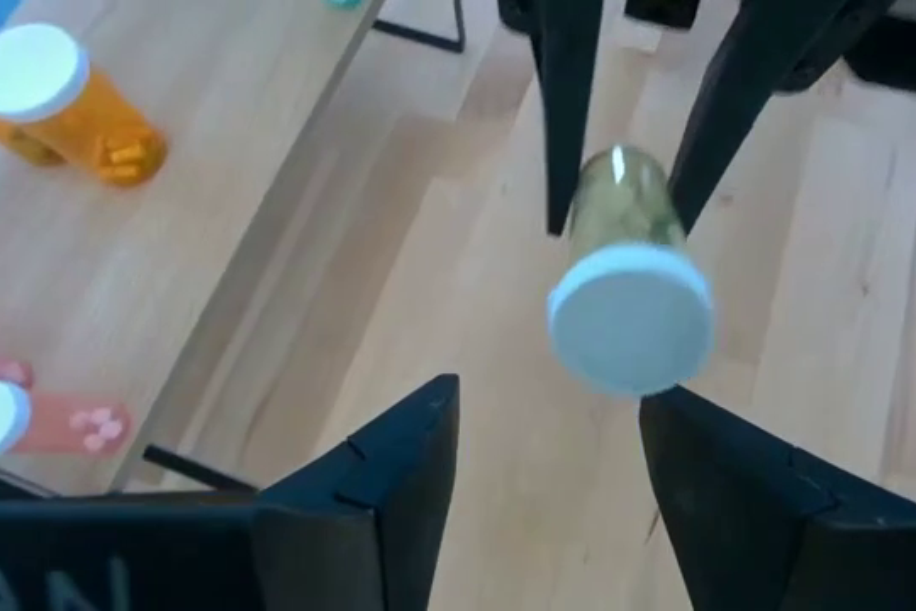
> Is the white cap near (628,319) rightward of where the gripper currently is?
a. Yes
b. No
a.
